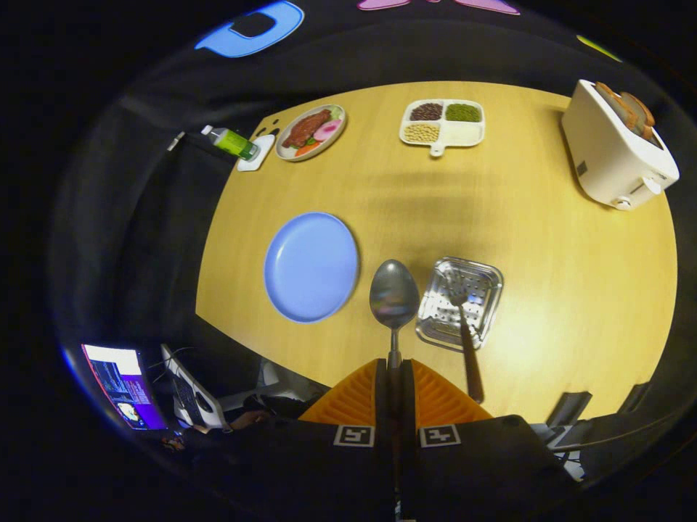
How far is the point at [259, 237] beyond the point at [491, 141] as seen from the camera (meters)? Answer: 0.235 meters.
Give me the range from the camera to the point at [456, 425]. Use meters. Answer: 0.057 meters.
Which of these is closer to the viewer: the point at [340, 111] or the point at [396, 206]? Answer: The point at [396, 206].
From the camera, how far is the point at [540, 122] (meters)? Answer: 0.256 meters.
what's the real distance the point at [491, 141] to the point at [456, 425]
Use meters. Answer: 0.443 meters.
